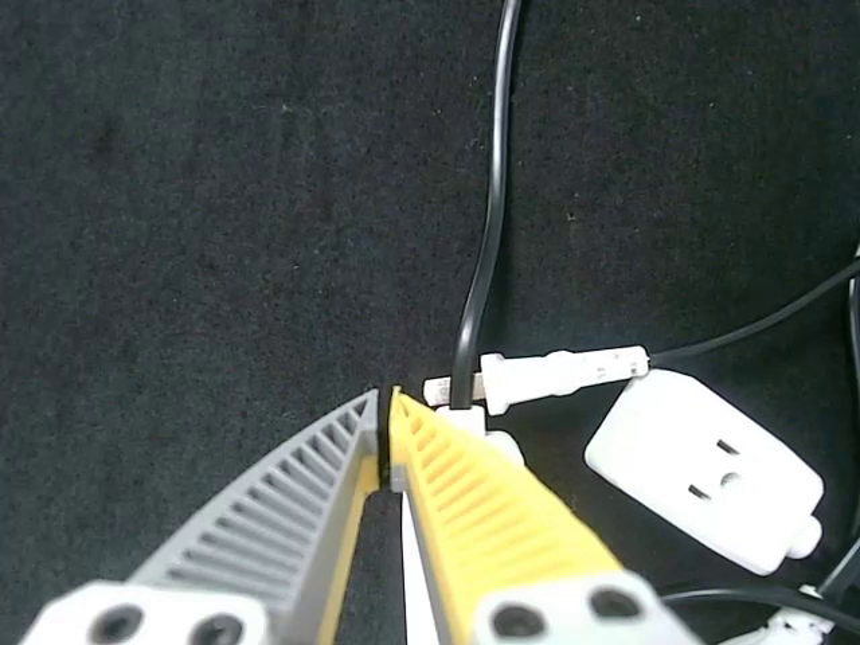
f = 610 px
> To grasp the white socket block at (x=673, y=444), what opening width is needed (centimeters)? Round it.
roughly 3 cm
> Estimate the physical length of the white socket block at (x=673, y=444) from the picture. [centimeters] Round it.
roughly 6 cm
